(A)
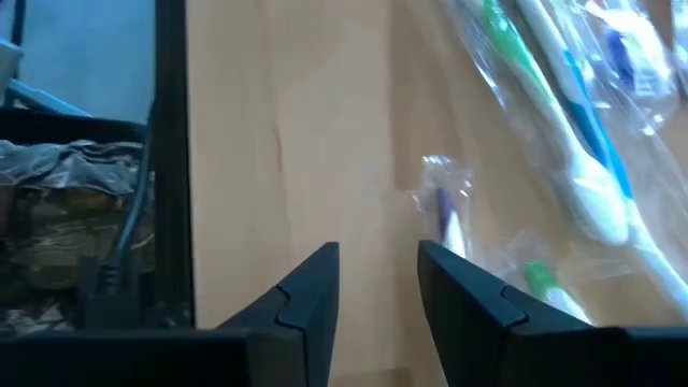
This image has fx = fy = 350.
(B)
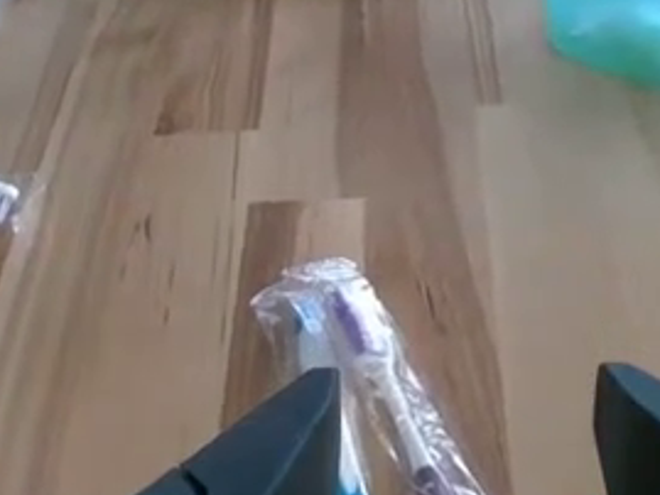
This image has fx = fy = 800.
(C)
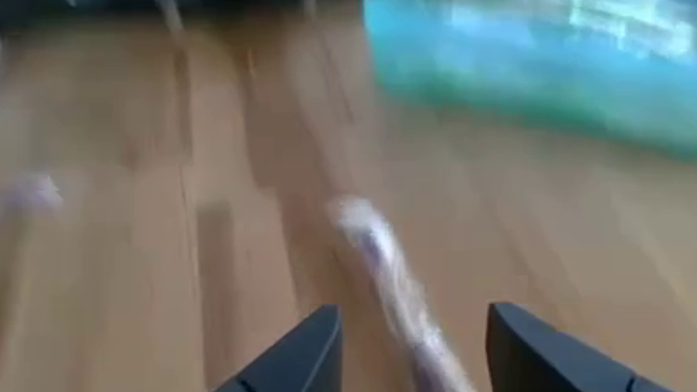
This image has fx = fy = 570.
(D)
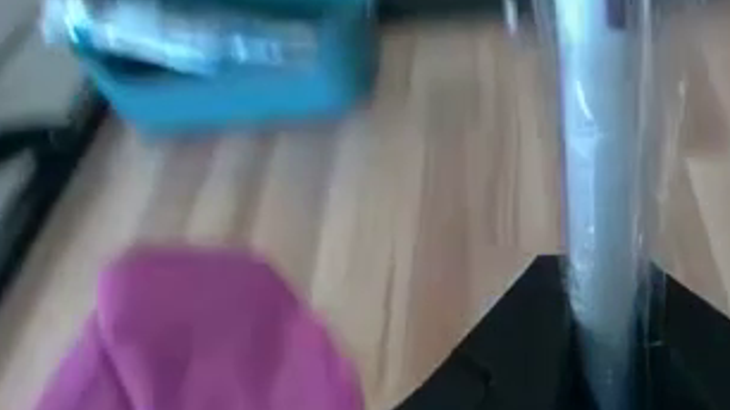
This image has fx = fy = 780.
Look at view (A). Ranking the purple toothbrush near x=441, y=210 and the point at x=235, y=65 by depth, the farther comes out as the point at x=235, y=65.
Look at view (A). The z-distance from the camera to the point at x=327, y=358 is 0.082 m.
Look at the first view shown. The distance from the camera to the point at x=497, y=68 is 0.142 m.
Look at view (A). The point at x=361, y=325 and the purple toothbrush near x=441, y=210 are 0.055 m apart.
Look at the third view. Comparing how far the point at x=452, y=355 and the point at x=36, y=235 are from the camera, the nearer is the point at x=452, y=355.
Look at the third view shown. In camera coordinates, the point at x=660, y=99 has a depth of 0.311 m.
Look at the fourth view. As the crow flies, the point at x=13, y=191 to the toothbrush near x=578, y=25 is 0.536 m.
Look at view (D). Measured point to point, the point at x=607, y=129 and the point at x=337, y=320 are 0.358 m apart.
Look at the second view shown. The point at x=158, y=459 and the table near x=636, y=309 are 0.159 m apart.
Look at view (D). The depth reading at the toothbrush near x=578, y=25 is 0.079 m.
